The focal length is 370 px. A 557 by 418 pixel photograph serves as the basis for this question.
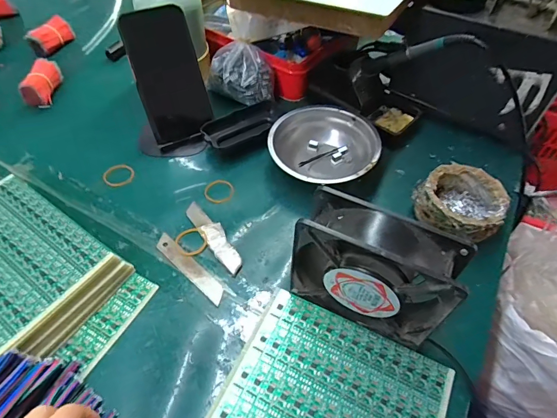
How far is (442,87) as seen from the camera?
1.595ft

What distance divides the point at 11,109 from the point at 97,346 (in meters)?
0.386

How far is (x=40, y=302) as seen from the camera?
304mm

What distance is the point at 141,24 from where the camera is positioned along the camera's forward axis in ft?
1.332

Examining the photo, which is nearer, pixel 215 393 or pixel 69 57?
pixel 215 393

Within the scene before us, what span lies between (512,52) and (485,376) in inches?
23.46

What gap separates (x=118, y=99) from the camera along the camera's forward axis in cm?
52.4

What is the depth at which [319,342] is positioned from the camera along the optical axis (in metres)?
0.320

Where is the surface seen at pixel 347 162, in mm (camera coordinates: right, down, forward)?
(85, -57, 455)

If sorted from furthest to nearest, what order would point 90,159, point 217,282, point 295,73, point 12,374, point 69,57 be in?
point 69,57
point 295,73
point 90,159
point 217,282
point 12,374

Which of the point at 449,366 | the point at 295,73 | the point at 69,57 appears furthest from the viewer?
the point at 69,57

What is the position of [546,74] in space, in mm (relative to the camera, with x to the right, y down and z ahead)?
(288, -145, 395)

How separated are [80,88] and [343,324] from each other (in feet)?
1.621

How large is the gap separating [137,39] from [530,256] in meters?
0.781

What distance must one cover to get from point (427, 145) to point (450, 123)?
0.187 feet

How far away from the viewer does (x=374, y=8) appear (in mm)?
367

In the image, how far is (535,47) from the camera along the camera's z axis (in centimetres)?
38.3

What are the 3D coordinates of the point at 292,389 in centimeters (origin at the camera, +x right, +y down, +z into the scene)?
(1.1, 14.6, 29.8)

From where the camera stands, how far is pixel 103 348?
316 mm

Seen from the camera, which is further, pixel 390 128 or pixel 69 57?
pixel 69 57

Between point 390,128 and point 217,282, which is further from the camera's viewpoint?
point 390,128

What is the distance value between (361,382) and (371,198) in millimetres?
201

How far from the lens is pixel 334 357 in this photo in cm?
31.2
